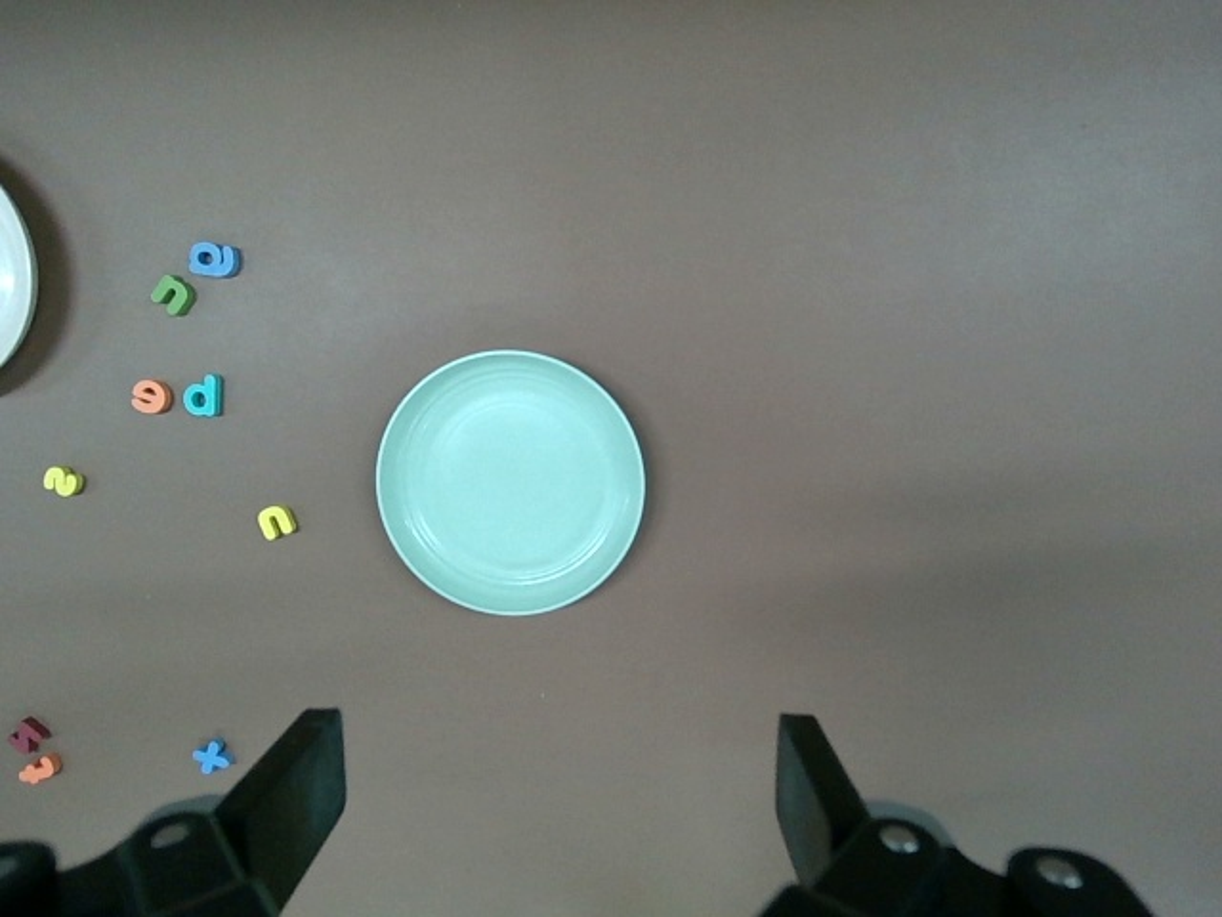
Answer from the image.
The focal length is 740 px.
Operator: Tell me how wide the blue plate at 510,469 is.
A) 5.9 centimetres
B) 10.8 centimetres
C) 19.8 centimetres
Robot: C
